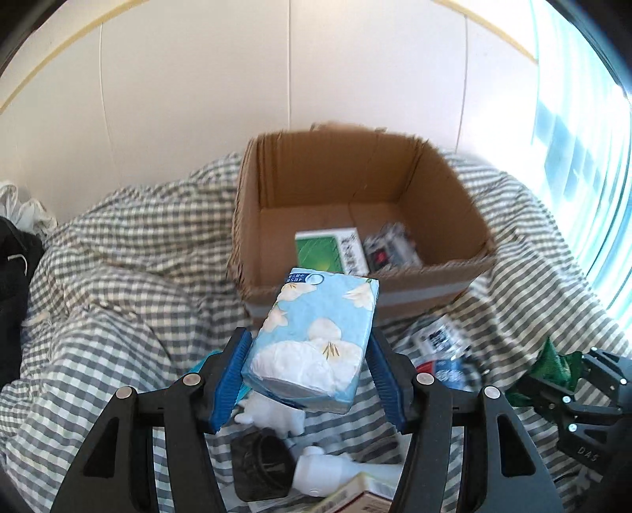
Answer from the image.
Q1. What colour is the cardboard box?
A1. Brown

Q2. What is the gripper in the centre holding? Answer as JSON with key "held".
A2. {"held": "light blue packet with white flowers"}

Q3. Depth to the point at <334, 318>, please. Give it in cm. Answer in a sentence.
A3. The camera is 11.0cm from the point at <334, 318>.

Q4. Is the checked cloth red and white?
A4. No, it's dark grey and white.

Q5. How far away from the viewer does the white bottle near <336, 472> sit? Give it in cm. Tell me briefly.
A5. 14.4cm.

